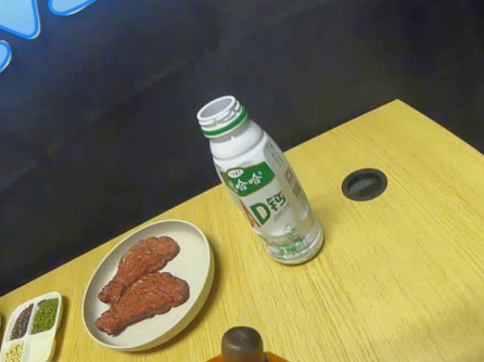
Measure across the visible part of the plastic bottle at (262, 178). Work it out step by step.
Physical size ≈ 5.6 cm
Endpoints: (233, 197), (288, 162)
Size in pixels = √((288 - 233)² + (197 - 162)²) = 65 px
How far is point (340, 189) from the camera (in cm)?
43.2
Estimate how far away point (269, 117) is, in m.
0.54
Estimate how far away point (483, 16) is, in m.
0.44
